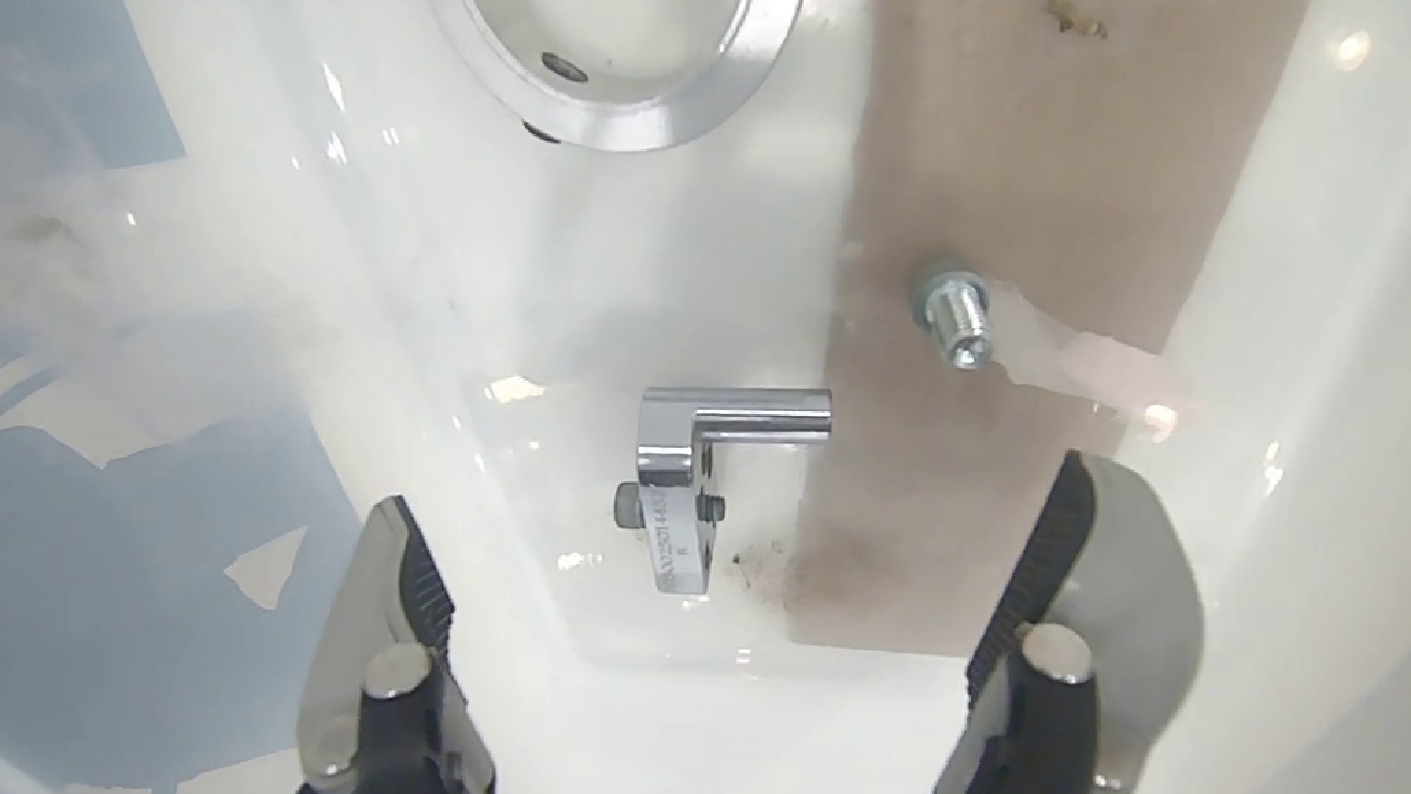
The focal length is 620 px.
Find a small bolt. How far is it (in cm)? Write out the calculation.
Pixel: (952, 301)
Edge pixels: (917, 324), (988, 318)
Size in pixels = √((988 - 917)² + (324 - 318)²) = 71 px
Actual size ≈ 1.2 cm
Distance from the camera = focal length × actual size / size in pixels = 620 × 1.2 / 71 = 10.5 cm
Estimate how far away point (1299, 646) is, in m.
0.172
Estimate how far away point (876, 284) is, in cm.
11.5
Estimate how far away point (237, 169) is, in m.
0.106
